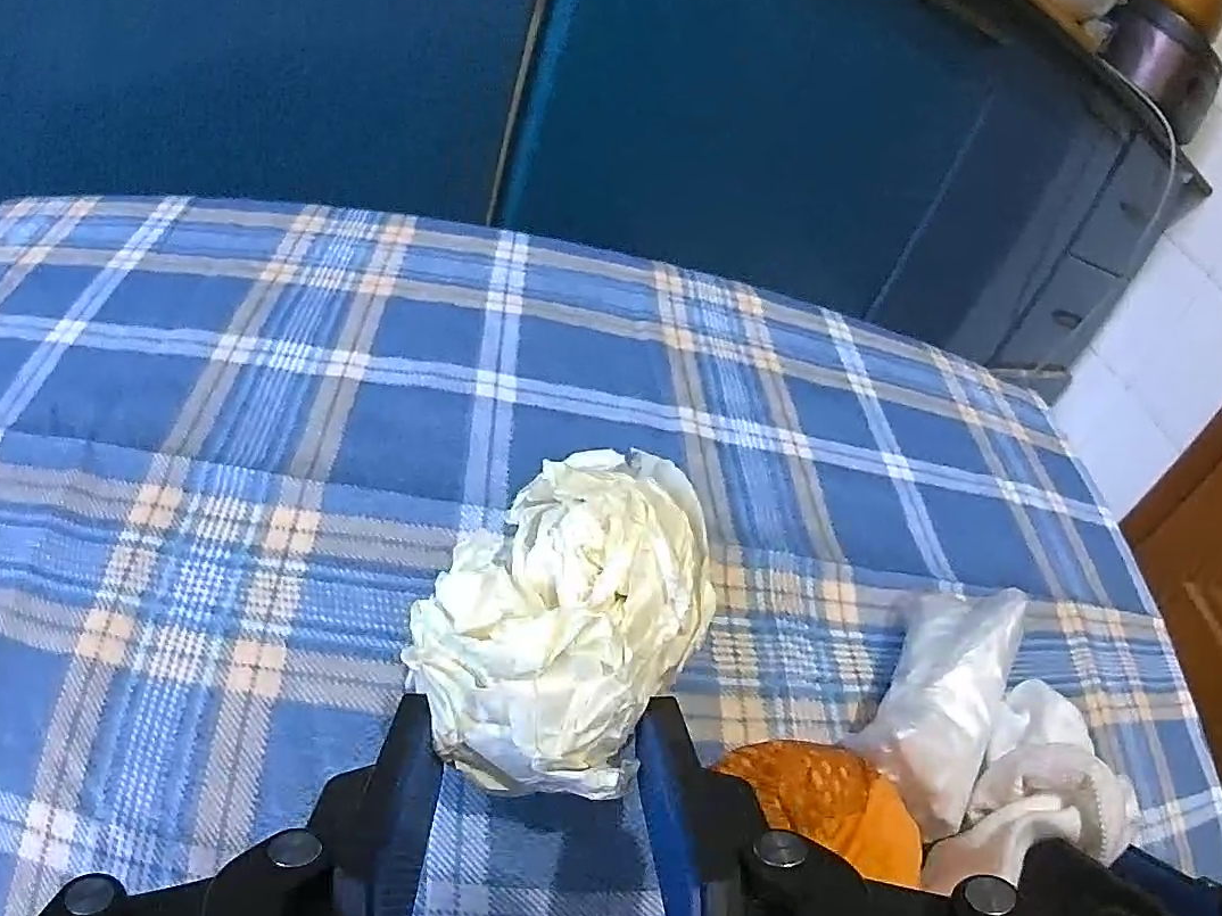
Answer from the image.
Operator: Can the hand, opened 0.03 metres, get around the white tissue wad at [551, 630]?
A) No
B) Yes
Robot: A)
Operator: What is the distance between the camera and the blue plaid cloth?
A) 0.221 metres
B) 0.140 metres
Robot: B)
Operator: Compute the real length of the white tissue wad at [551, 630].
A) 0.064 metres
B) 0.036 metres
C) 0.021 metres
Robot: A)
